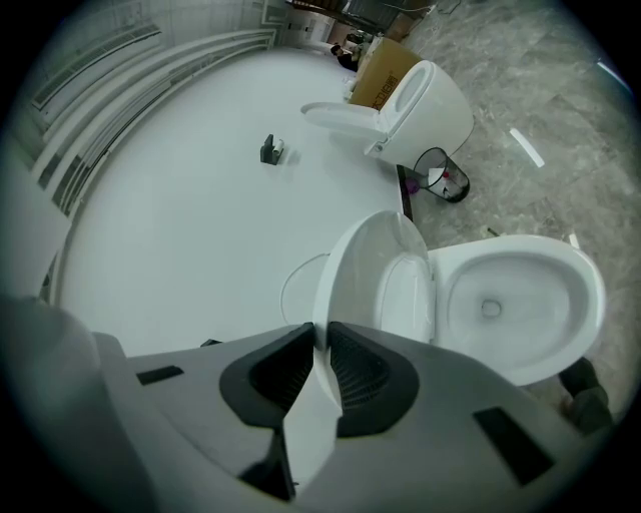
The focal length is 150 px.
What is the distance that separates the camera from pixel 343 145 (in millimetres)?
1085

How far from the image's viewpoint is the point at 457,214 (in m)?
0.693

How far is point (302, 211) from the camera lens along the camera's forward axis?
82.3cm

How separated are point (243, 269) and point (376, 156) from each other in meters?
1.052

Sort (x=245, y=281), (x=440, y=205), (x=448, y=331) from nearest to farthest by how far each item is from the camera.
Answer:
(x=448, y=331)
(x=245, y=281)
(x=440, y=205)

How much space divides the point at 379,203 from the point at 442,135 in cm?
61.5

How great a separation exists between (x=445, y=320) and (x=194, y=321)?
0.998 metres

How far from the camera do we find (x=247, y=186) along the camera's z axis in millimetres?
774

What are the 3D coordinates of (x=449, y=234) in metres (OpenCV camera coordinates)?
(0.748, -0.106, 0.736)

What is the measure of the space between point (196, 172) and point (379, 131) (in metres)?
1.129

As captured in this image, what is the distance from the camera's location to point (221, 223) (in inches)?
26.90

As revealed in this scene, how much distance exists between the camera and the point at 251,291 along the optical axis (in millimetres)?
645

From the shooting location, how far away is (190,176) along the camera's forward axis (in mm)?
690

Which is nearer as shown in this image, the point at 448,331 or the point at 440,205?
the point at 448,331

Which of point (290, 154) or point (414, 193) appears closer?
point (290, 154)

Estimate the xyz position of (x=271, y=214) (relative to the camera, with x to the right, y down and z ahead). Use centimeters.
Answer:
(-27.0, -20.2, 76.9)

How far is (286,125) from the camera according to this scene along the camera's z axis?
99.7 centimetres

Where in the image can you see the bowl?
[511, 301]
